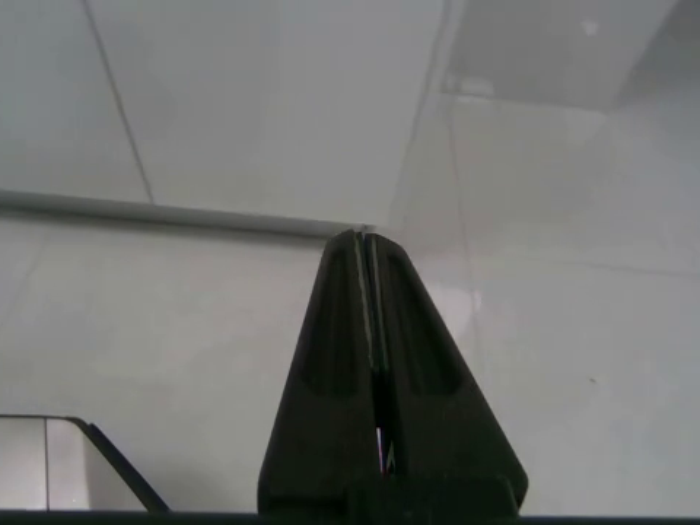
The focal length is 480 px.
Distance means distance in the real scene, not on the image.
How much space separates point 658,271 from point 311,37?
813mm

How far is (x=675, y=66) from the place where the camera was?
4.436ft

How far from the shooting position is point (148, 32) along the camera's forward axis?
1.783 ft

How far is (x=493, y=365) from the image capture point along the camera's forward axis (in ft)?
2.64

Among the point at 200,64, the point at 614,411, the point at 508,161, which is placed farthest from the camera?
the point at 508,161

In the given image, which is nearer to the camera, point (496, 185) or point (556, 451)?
point (556, 451)

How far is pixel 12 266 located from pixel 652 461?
1.10 metres

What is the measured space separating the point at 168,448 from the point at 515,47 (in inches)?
44.79

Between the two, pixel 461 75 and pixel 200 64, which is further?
pixel 461 75

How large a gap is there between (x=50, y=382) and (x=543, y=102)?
1.21 meters

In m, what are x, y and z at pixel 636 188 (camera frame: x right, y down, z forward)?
(0.630, -0.162, 1.074)

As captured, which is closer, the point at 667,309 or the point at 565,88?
the point at 667,309

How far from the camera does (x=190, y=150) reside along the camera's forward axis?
27.80 inches

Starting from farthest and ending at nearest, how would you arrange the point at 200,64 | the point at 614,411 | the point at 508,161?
the point at 508,161
the point at 614,411
the point at 200,64

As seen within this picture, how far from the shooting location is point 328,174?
0.74 m

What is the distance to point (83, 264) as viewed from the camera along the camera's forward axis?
81.8cm

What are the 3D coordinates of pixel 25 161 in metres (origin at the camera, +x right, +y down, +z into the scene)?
(-0.526, -0.164, 0.734)

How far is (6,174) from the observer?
0.76 metres

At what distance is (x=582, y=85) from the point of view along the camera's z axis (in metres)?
1.23

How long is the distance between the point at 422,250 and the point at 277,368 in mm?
357

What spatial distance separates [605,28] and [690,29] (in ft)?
1.91

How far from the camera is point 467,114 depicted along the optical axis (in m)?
1.15

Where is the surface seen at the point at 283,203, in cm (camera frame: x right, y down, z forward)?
(-11.6, -10.0, 80.3)
